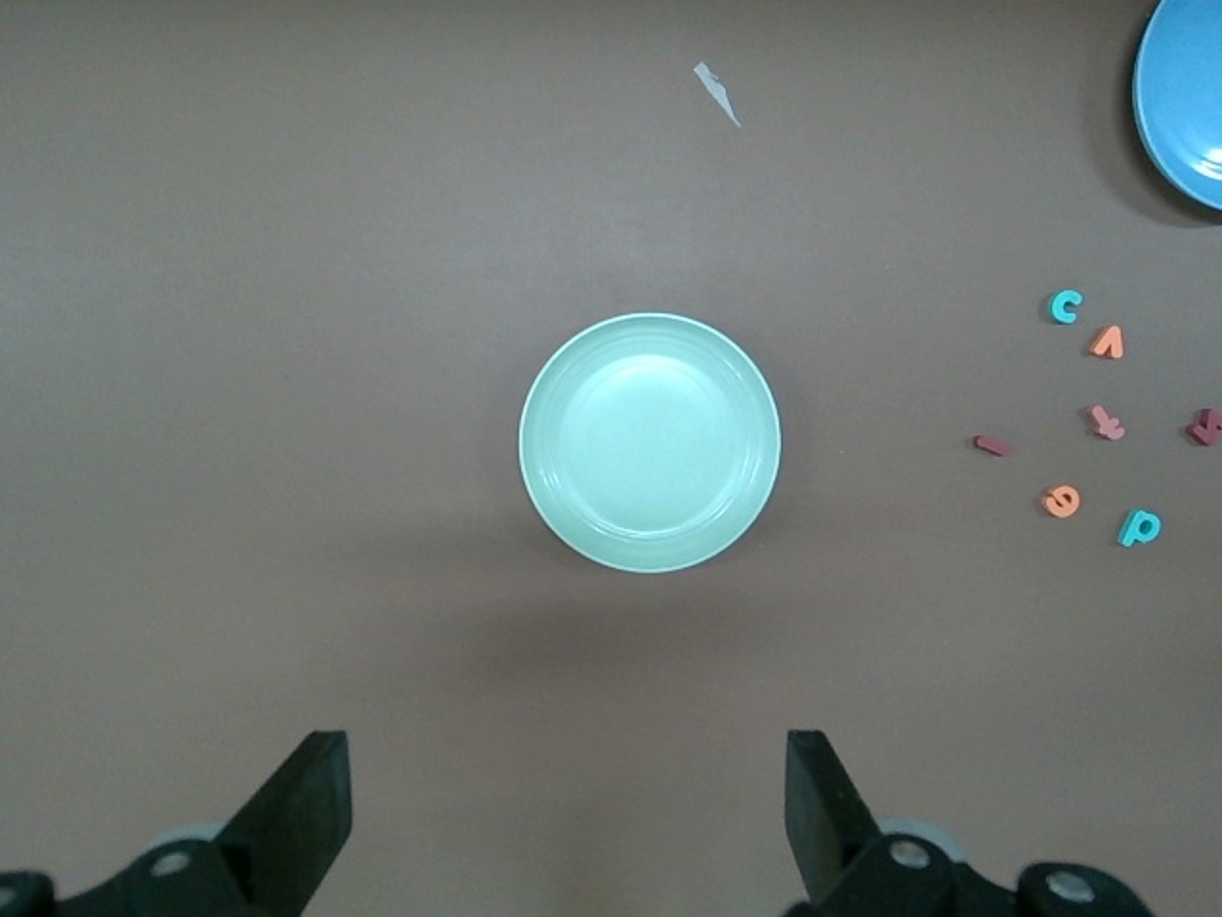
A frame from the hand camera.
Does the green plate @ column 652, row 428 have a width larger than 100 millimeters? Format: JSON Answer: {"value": true}
